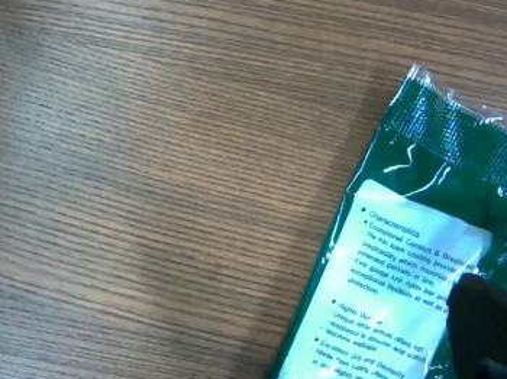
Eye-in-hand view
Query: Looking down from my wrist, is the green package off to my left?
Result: No.
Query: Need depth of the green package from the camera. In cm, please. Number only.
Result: 17.4
